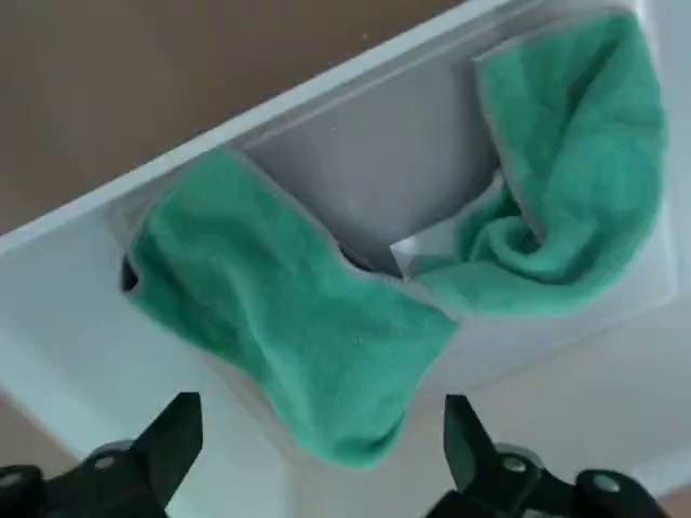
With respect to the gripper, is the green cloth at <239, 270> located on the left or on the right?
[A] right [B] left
[B]
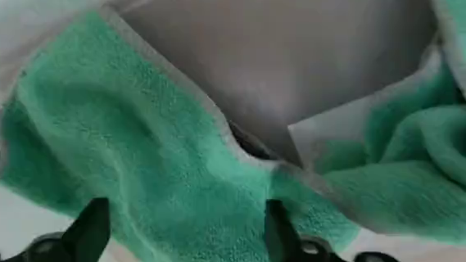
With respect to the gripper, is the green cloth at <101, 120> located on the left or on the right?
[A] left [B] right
[A]
